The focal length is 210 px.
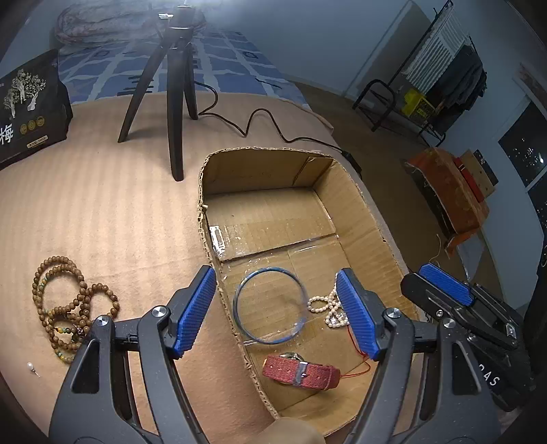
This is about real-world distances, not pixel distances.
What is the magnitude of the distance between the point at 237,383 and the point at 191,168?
244mm

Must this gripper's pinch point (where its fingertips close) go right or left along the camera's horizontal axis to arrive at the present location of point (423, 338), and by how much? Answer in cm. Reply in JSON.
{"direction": "right", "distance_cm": 5.8}

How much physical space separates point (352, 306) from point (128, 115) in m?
0.309

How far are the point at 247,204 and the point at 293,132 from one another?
20.9 cm

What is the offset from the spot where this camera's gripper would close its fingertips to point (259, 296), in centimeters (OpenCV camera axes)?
(-1.4, 4.1, 5.7)

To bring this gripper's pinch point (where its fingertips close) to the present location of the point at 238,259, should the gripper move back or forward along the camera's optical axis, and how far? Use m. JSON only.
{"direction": "forward", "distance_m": 0.068}

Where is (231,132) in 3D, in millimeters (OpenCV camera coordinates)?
(-67, -131, 309)

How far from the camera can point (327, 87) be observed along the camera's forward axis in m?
1.583

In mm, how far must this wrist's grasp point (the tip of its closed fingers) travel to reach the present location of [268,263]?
79

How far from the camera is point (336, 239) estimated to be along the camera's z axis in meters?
0.258

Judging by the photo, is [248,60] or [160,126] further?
[248,60]

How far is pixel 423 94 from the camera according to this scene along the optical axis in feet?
4.279

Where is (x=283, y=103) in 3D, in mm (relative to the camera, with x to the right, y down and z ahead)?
(21, -251, 428)

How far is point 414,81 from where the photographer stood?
1186 millimetres

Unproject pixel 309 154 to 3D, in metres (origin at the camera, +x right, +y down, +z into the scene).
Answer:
(0.041, -0.071, 0.237)

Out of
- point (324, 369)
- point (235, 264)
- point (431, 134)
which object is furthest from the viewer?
point (431, 134)

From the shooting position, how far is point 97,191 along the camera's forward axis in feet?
0.586

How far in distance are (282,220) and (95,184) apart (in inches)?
9.23

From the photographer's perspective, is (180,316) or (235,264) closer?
(180,316)

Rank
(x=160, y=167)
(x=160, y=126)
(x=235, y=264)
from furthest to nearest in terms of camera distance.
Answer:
(x=160, y=126) > (x=160, y=167) > (x=235, y=264)

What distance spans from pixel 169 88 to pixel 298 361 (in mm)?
270

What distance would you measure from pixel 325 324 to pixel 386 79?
7.509 ft

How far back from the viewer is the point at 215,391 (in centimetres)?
12.7

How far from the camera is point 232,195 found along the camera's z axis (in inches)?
9.24

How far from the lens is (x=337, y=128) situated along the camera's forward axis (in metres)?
1.230

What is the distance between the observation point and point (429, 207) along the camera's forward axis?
118.9 centimetres

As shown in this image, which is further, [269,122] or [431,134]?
[431,134]
